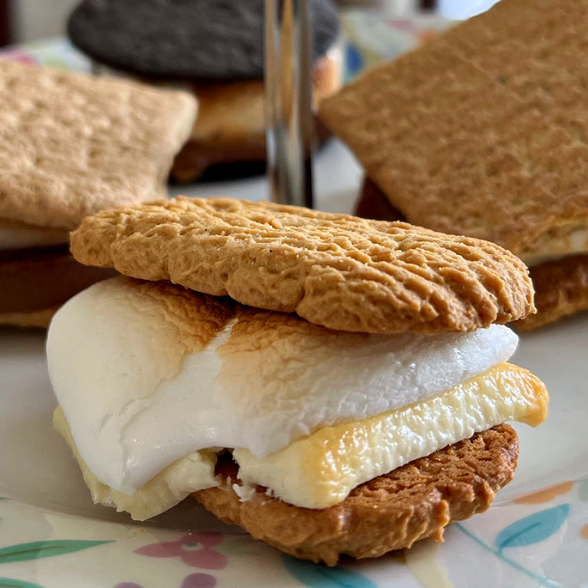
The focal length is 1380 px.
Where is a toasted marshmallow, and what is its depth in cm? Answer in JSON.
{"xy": [229, 375], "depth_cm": 15.7}
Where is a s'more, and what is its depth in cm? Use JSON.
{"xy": [294, 370], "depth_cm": 15.5}
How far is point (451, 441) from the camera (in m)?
0.162
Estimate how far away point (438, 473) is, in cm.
15.9
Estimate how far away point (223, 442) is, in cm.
15.6
